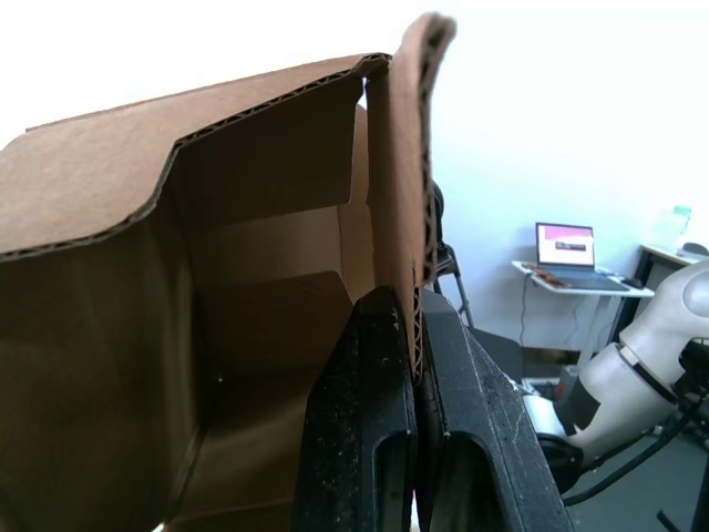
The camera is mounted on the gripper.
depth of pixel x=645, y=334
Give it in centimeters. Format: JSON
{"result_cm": 32.9}
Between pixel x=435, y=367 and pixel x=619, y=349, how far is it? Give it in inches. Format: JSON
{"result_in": 13.8}
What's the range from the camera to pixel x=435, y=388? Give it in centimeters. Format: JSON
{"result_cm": 6.3}
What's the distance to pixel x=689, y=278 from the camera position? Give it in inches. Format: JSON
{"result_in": 12.3}
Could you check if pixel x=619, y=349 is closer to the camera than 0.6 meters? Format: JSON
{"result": true}
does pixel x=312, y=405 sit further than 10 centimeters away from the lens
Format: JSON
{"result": false}
